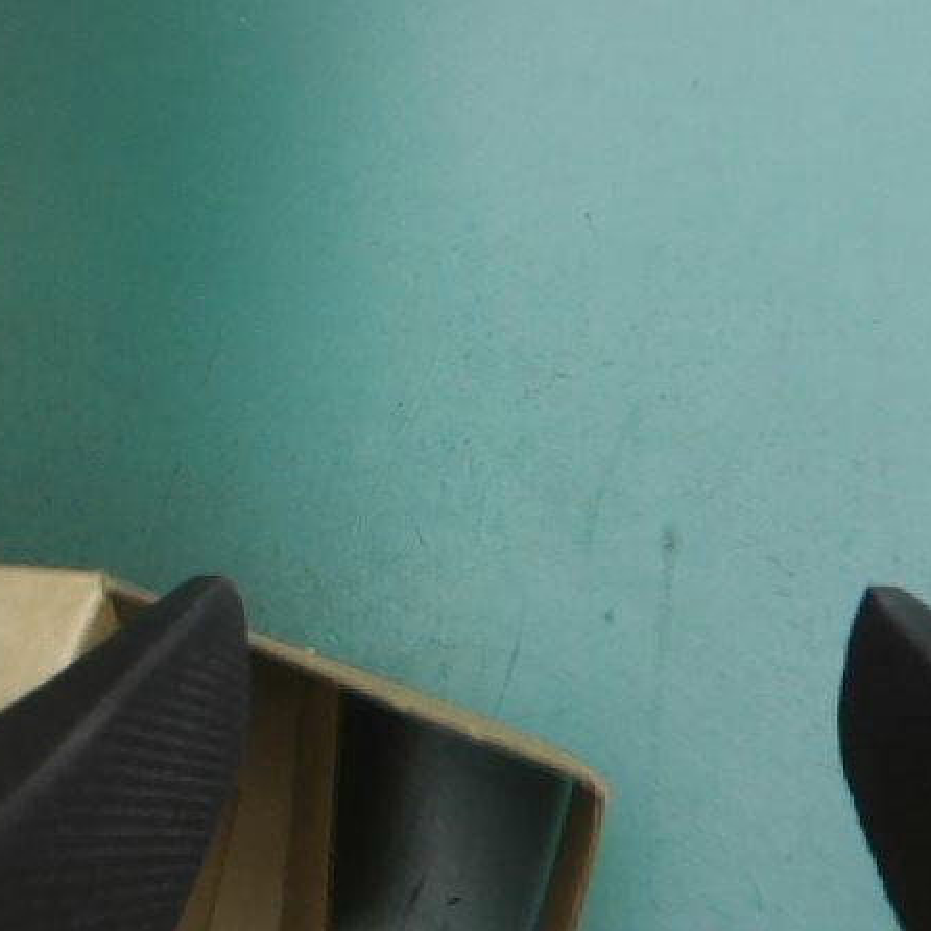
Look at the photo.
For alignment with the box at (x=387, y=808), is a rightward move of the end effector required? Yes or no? no
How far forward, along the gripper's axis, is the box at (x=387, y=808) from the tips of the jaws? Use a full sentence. Along the gripper's pointing direction, the box at (x=387, y=808) lies ahead of the fingertips by 182 millimeters.
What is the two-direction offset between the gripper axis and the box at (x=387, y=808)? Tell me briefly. You'd move 54 millimeters to the left and 193 millimeters down.
